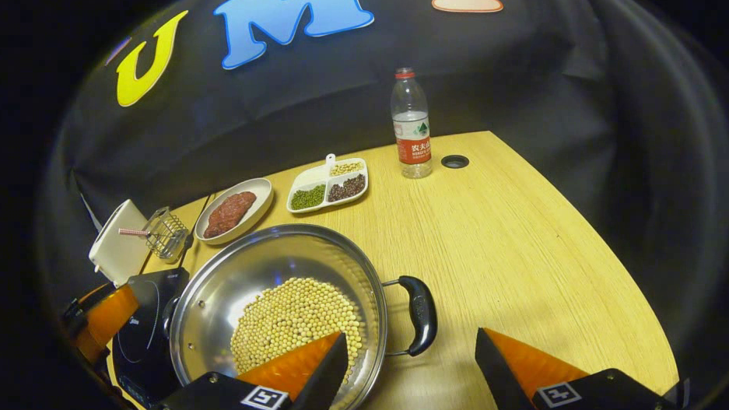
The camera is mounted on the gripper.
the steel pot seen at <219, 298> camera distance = 28 centimetres
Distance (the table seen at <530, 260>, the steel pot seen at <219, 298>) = 41 centimetres
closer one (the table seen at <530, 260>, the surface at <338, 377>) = the surface at <338, 377>
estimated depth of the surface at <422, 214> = 36 centimetres
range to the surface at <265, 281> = 30 centimetres
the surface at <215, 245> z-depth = 44 centimetres
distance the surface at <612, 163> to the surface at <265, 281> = 80 centimetres
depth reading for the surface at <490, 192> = 36 centimetres
